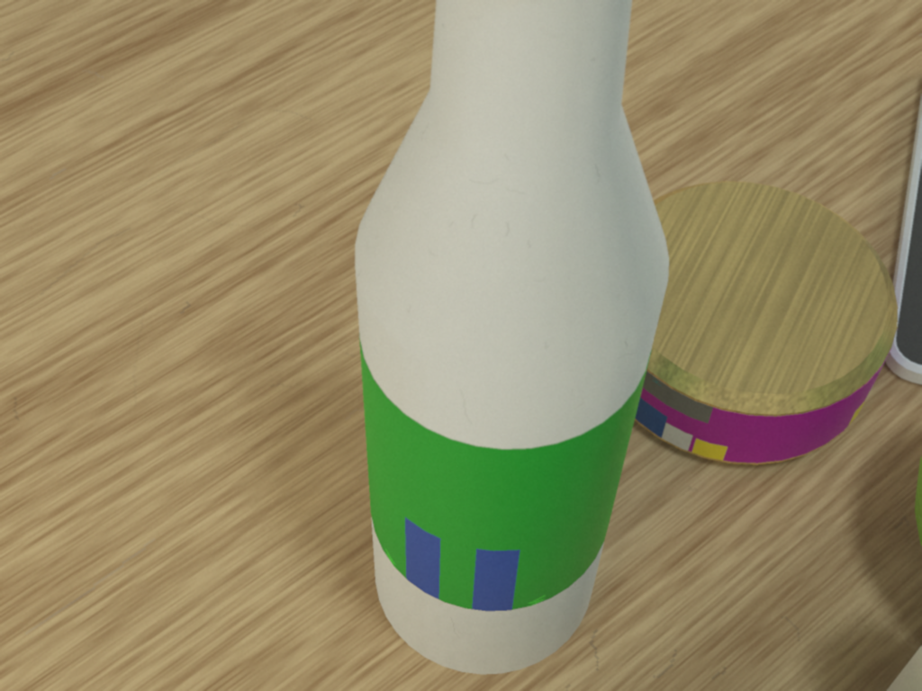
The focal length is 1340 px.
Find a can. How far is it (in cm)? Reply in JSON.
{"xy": [763, 324], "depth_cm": 37.5}
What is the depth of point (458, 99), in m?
0.208
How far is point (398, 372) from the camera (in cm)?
25.1
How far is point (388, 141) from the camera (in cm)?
46.1
